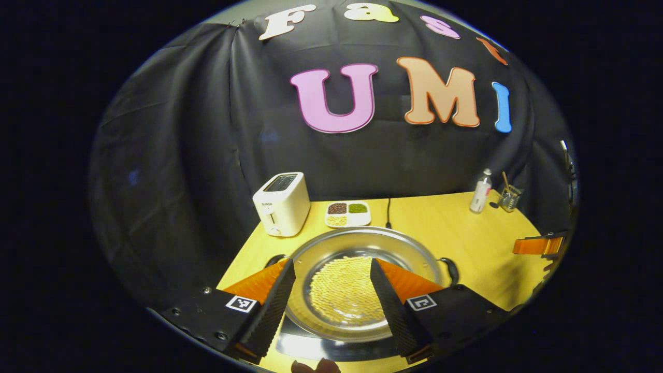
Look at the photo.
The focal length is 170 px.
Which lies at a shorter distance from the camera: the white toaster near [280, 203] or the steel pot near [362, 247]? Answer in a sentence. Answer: From the camera's viewpoint, the closer of the white toaster near [280, 203] and the steel pot near [362, 247] is the steel pot.
